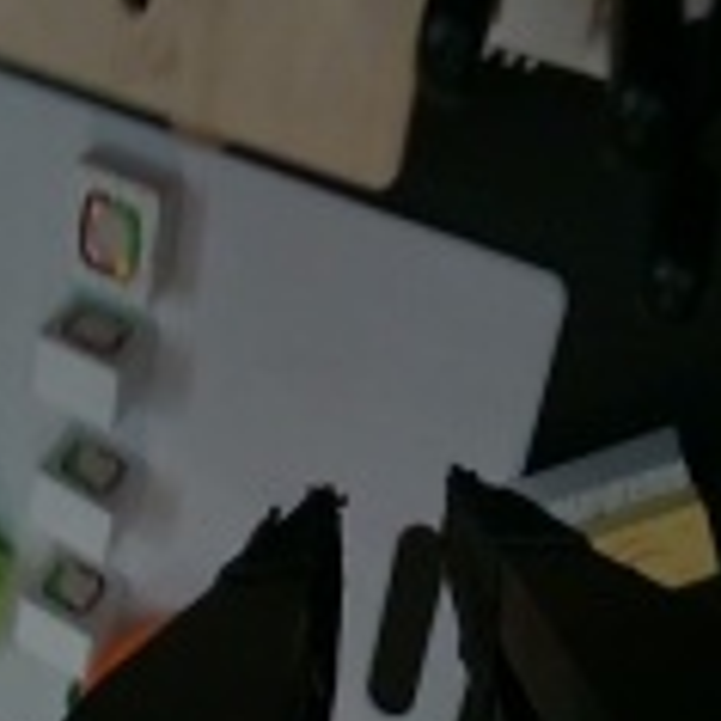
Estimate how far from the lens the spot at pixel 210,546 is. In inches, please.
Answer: about 17.0 inches
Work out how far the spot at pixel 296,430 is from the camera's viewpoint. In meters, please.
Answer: about 0.404 meters
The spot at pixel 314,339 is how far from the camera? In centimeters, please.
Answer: about 38.8 centimeters
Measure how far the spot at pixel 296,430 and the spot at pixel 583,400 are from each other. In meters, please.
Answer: about 0.118 meters
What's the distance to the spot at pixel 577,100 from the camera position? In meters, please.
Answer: about 0.343 meters
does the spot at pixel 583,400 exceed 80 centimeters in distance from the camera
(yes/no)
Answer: no
